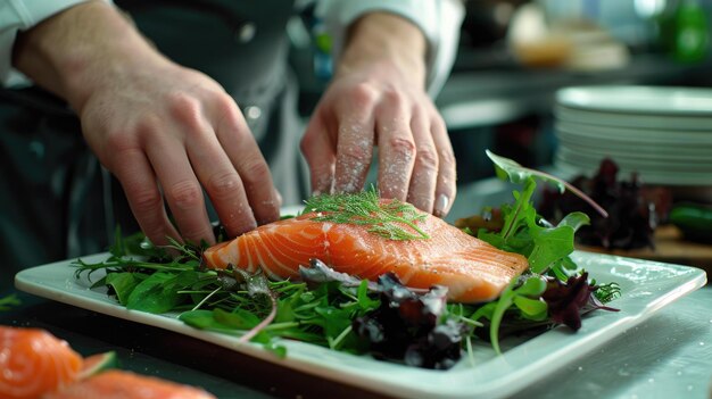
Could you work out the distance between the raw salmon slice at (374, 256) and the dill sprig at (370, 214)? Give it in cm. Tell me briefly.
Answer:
Looks like 3.8 centimetres.
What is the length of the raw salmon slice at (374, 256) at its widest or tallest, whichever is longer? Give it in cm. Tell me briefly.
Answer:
Estimated 17.2 centimetres.
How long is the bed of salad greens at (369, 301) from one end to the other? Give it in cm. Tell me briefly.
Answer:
Looks like 26.8 centimetres.
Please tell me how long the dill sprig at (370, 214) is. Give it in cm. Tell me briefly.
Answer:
Roughly 7.1 centimetres at its longest.
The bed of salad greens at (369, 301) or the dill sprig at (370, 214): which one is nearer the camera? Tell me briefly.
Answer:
The bed of salad greens, I think.
